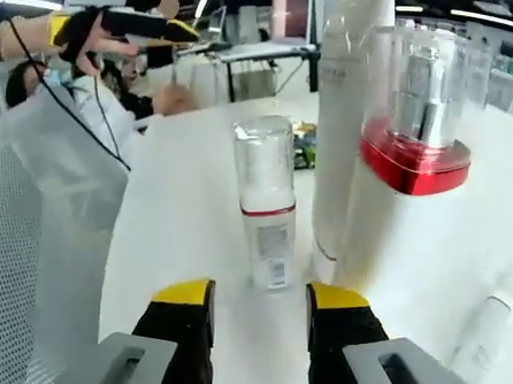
What's the minimum gripper opening that fits around the small bottle @ 263,139 in centimeters? Format: JSON
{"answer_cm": 2.7}
Could you estimate how far the small bottle @ 263,139 is from the camera in centimeters? Format: JSON
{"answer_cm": 10.4}
